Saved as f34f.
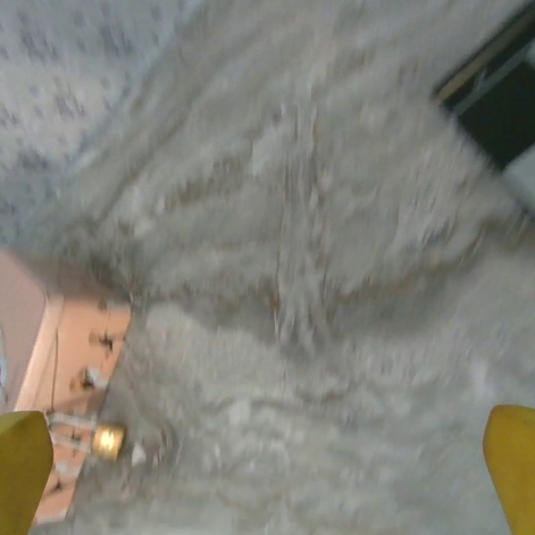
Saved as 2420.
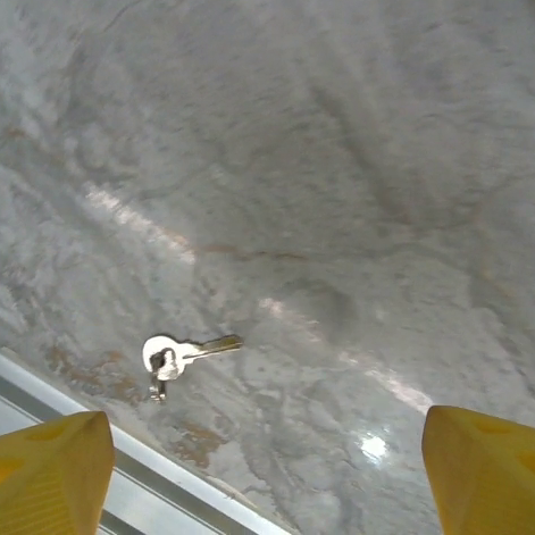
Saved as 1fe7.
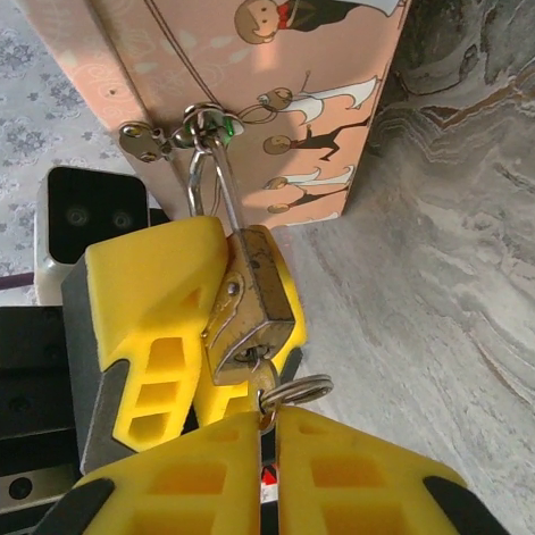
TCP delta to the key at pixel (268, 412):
0.0 cm left, 0.4 cm up and 0.1 cm forward
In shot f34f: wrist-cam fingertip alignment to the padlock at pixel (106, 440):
14.3 cm left and 24.3 cm down
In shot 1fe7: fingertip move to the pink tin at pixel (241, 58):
0.6 cm left, 7.1 cm up and 5.1 cm forward
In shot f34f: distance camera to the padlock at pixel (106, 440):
39.9 cm
